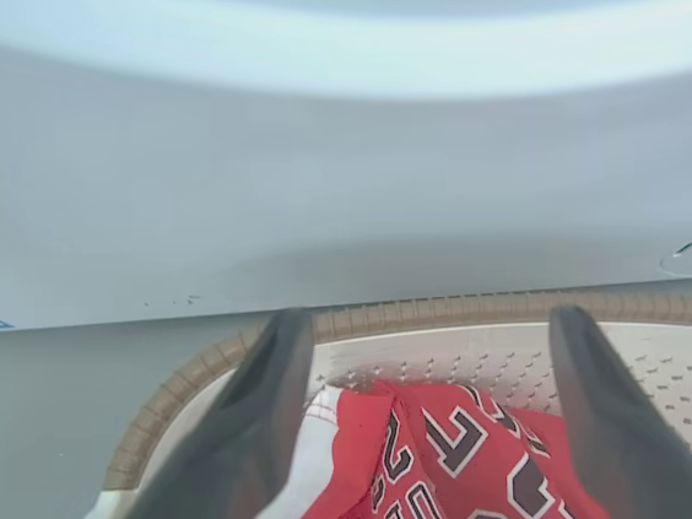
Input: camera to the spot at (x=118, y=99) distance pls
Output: Depth: 0.196 m.
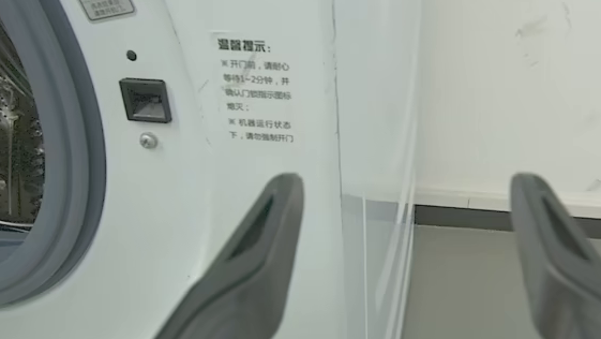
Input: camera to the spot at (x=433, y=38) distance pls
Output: Depth: 0.813 m.
